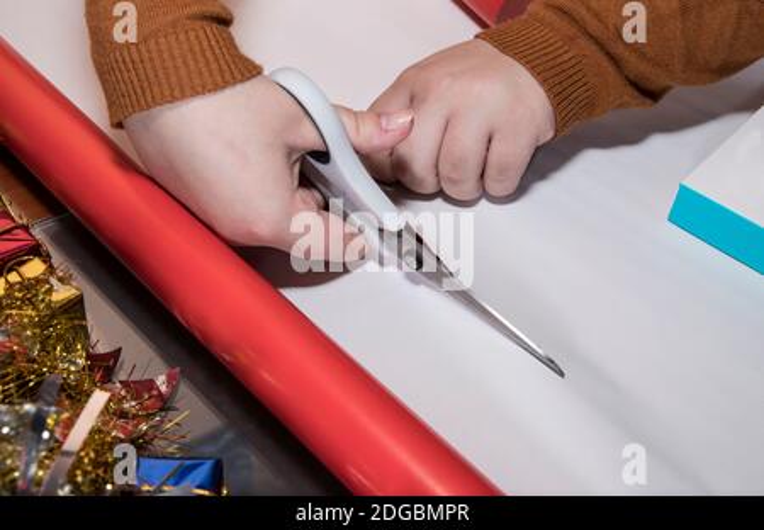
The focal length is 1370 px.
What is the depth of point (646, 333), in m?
0.701
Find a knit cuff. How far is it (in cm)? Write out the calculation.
Position in the image: (172, 68)
Opposite edges: (104, 87), (240, 51)
Span in pixels = √((240 − 104)² + (87 − 51)²) = 141 px
Physical span ≈ 6.8 cm
Distance from the camera = focal length × physical span / span in pixels = 1370 × 6.8 / 141 = 66.1 cm
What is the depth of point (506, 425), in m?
0.658
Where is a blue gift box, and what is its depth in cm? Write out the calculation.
Position in the image: (180, 474)
Opposite edges: (136, 471), (221, 478)
Span in pixels = √((221 − 136)² + (478 − 471)²) = 85 px
Physical span ≈ 3.9 cm
Distance from the camera = focal length × physical span / span in pixels = 1370 × 3.9 / 85 = 62.9 cm
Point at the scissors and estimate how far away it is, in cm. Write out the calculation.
Position in the image: (376, 204)
Opposite edges: (270, 75), (559, 374)
Span in pixels = √((559 − 270)² + (374 − 75)²) = 416 px
Physical span ≈ 20.6 cm
Distance from the camera = focal length × physical span / span in pixels = 1370 × 20.6 / 416 = 67.8 cm
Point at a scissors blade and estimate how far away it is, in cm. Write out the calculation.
Position in the image: (462, 293)
Opposite edges: (398, 236), (564, 376)
Span in pixels = √((564 − 398)² + (376 − 236)²) = 217 px
Physical span ≈ 11.0 cm
Distance from the camera = focal length × physical span / span in pixels = 1370 × 11.0 / 217 = 69.4 cm
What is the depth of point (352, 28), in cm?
87.7
